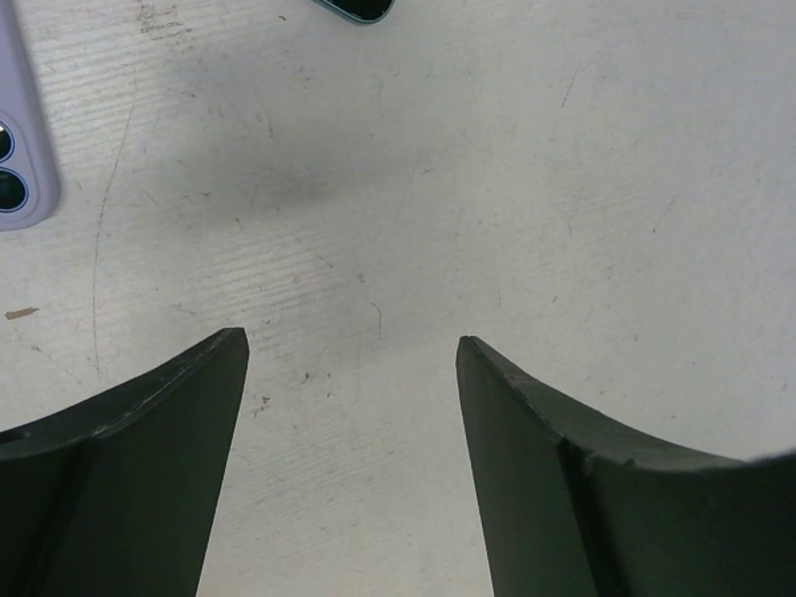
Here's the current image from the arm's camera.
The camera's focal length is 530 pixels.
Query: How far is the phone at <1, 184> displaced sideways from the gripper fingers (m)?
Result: left 0.130
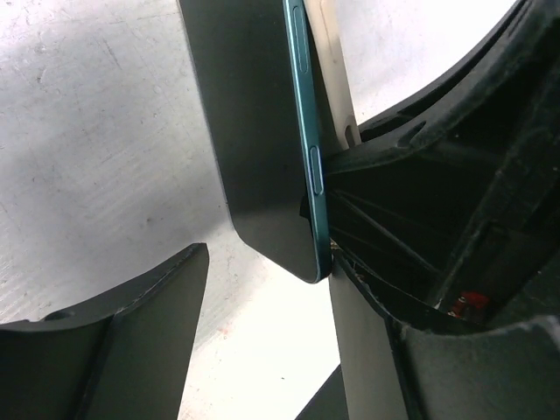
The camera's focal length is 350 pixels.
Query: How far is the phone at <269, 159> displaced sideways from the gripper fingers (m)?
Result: right 0.001
